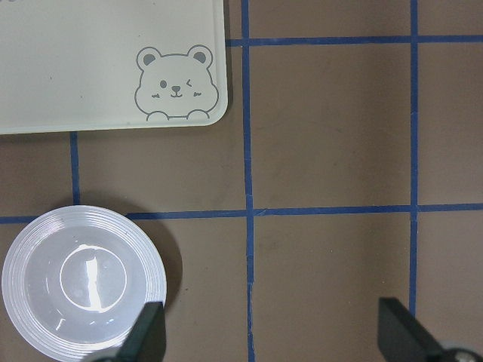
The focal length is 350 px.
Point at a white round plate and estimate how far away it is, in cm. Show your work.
Pixel: (83, 269)
Opposite edges: (22, 334), (135, 225)
Apparent span = √((135 - 22)² + (334 - 225)²) = 157 px
True span ≈ 22.1 cm
Distance = focal length × true span / apparent span = 350 × 22.1 / 157 = 49.3 cm
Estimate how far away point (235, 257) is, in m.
0.511
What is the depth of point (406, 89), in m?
0.496
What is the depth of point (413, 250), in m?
0.513
